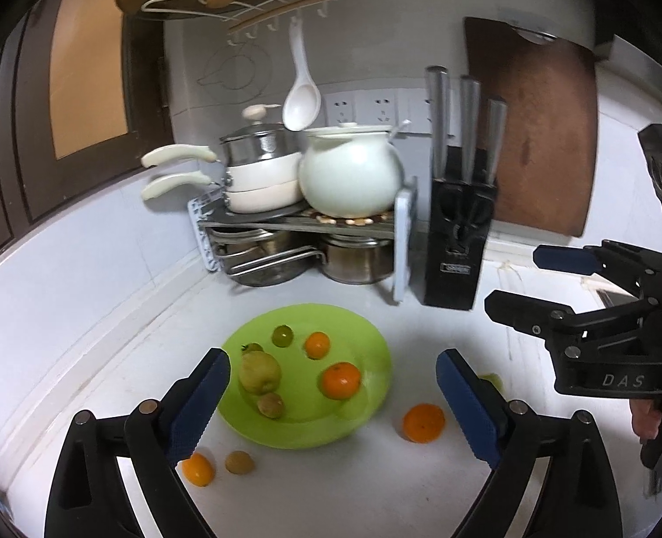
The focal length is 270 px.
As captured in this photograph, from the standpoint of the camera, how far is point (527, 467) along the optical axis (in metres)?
0.039

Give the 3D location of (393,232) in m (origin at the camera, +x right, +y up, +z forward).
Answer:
(0.080, 0.047, 0.339)

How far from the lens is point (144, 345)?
14.24 inches

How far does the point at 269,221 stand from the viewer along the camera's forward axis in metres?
0.416

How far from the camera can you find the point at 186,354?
34.7cm

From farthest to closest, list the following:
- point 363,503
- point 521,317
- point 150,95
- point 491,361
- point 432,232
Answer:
point 150,95, point 432,232, point 491,361, point 363,503, point 521,317

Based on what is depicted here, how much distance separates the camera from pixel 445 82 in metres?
0.200

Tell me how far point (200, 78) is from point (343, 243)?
0.447 metres

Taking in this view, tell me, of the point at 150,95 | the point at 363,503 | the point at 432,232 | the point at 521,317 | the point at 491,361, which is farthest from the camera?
the point at 150,95

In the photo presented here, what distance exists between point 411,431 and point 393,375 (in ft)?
0.302

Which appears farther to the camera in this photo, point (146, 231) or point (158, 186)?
point (146, 231)

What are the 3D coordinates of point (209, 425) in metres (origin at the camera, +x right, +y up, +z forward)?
(-0.139, -0.176, 0.247)

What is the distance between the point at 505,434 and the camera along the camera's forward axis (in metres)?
0.056

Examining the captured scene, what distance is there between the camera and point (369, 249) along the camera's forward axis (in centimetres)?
42.6

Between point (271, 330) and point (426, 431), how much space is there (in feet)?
0.805

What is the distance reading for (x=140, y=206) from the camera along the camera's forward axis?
1.249 feet

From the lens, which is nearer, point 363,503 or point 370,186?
point 363,503

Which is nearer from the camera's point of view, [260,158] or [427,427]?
[427,427]

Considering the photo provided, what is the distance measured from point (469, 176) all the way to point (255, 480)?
1.297 feet

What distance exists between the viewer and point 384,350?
1.010 ft

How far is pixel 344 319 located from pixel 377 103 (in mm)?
394

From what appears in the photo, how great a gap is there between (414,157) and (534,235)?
0.970ft

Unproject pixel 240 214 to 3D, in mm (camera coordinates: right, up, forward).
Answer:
(-157, 94, 444)
